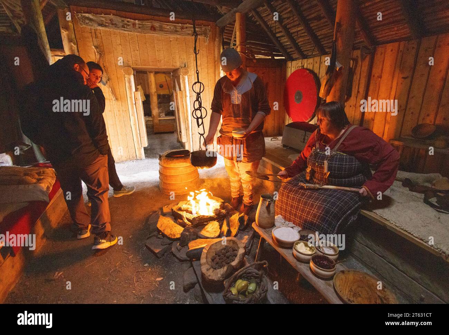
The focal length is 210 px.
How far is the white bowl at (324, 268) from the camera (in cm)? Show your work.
Edge pixels: (309, 266), (336, 266)
Actual size ≈ 23.5 cm
Apparent size = 336 - 309 = 27 px
Distance from the camera = focal length · actual size / apparent size = 210 · 23.5 / 27 = 182.8 cm
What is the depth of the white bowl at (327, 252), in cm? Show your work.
Edge pixels: (317, 244), (338, 255)
Actual size ≈ 23.2 cm
Apparent size = √((338 - 317)² + (255 - 244)²) = 24 px
Distance from the camera = focal length · actual size / apparent size = 210 · 23.2 / 24 = 203.0 cm
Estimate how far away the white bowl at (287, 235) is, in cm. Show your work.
Edge pixels: (272, 236), (300, 236)
Actual size ≈ 30.2 cm
Apparent size = 300 - 272 = 28 px
Distance from the camera = focal length · actual size / apparent size = 210 · 30.2 / 28 = 226.5 cm
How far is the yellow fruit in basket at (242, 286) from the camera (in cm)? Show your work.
Edge pixels: (240, 279), (240, 292)
Actual size ≈ 13.2 cm
Apparent size = 292 - 279 = 13 px
Distance from the camera = focal length · actual size / apparent size = 210 · 13.2 / 13 = 213.2 cm
